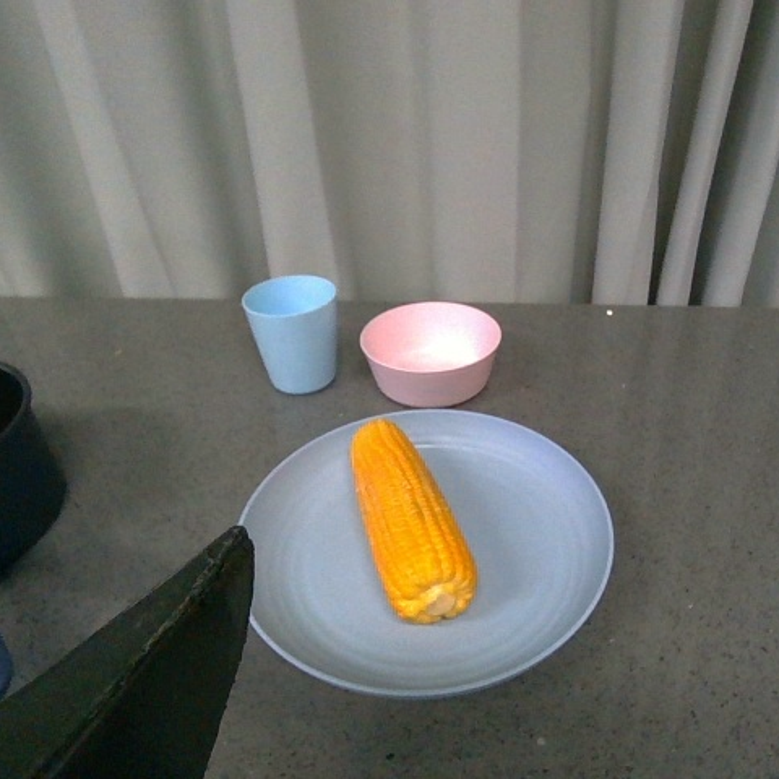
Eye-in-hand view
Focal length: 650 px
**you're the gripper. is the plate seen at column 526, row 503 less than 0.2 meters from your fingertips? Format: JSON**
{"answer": false}

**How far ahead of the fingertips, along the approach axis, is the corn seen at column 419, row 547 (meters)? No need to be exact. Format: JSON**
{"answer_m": 0.19}

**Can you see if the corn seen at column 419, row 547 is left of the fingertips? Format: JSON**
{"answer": true}

